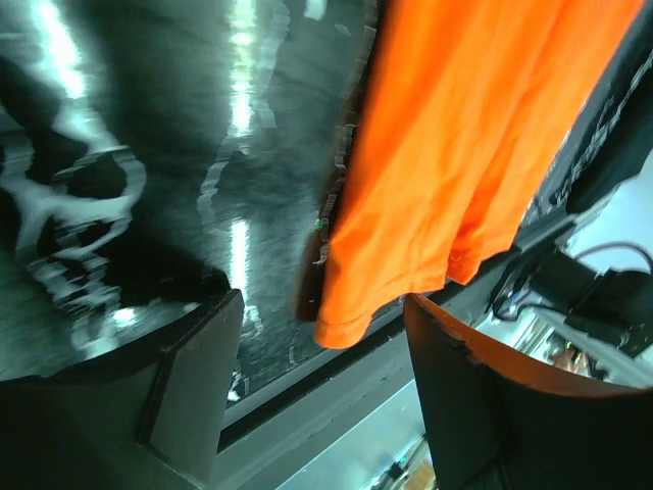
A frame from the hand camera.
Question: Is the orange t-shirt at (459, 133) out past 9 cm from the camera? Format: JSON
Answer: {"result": true}

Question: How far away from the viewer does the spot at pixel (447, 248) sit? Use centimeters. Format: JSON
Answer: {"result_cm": 24.3}

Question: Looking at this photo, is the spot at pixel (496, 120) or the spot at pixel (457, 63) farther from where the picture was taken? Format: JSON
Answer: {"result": "spot at pixel (496, 120)"}

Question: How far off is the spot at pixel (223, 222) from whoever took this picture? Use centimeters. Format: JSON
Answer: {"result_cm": 12.9}

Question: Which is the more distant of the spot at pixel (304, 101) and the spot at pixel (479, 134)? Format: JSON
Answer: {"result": "spot at pixel (479, 134)"}

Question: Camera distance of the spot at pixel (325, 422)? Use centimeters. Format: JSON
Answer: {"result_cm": 31.1}

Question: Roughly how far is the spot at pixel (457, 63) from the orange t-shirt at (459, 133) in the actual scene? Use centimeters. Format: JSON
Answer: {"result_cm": 3.9}

